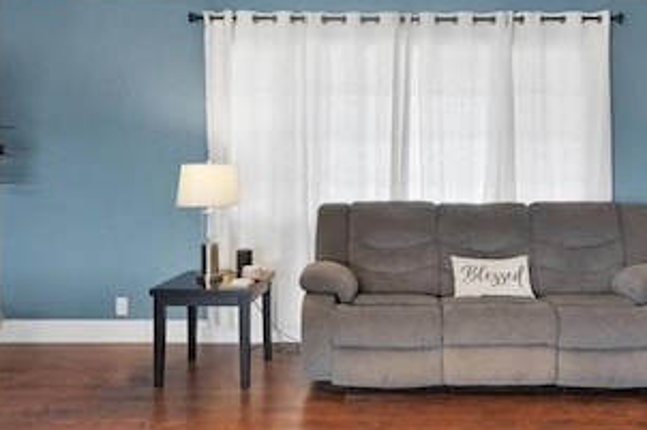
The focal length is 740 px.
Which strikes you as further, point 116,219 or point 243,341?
point 116,219

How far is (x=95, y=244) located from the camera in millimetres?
5194

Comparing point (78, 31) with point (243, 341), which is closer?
point (243, 341)

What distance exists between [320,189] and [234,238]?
25.2 inches

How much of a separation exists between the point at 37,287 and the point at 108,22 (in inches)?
71.3

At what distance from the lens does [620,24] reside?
15.1 feet

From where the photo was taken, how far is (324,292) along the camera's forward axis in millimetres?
3992

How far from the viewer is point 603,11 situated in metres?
4.54

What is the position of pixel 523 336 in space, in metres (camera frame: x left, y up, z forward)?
(-1.01, -0.62, 3.63)

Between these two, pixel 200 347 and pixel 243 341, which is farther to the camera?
pixel 200 347

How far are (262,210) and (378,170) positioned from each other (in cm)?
79

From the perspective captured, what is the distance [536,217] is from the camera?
4.35 meters

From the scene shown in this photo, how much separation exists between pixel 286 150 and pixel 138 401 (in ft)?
5.86

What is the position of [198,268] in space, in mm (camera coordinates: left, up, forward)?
(799, -352, 5072)

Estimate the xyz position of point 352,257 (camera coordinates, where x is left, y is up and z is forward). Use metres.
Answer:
(-0.18, -0.25, 4.42)

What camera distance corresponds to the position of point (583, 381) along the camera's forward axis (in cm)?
360

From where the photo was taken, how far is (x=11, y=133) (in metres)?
5.22

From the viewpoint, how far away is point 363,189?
190 inches

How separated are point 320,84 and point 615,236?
209 centimetres

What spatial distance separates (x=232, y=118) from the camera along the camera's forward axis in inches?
193

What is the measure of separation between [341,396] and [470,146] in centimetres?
184
